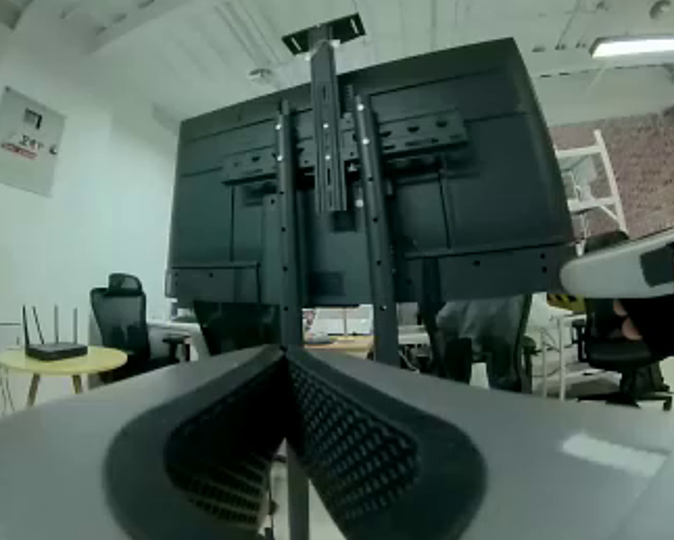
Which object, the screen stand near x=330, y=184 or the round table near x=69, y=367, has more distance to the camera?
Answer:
the round table
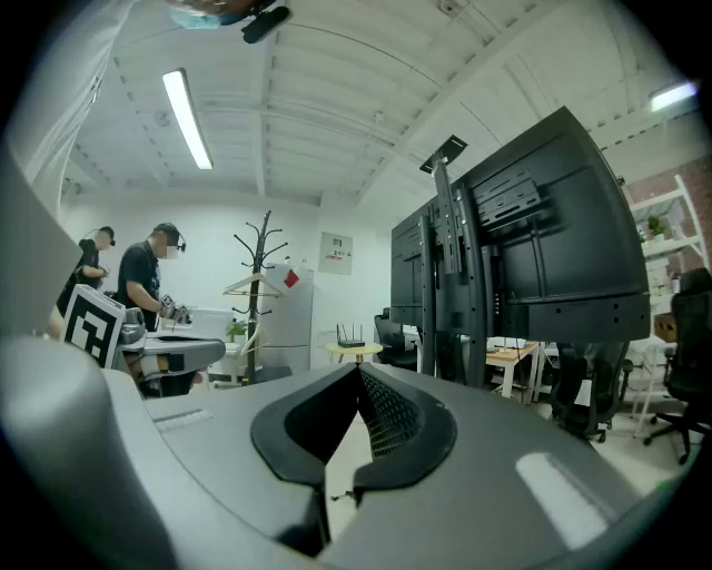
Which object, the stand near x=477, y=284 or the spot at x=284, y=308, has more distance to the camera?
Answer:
the spot at x=284, y=308
